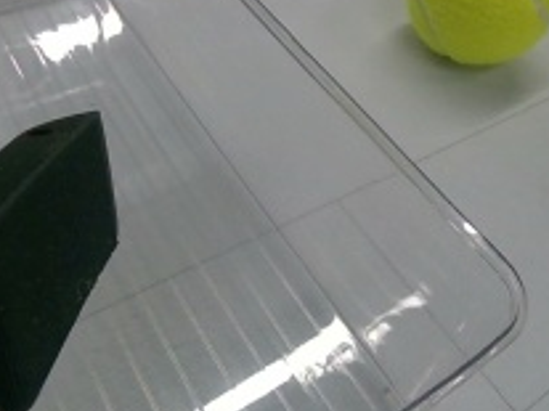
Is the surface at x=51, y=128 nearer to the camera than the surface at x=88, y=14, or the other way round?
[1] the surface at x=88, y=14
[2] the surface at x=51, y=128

[2]

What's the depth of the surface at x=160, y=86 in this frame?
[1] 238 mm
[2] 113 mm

[1]

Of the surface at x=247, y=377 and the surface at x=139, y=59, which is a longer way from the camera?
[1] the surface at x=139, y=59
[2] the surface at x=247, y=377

[1]

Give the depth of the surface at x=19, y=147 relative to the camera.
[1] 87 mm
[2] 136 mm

[1]

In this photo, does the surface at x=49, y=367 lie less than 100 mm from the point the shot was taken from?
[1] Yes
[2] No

[1]

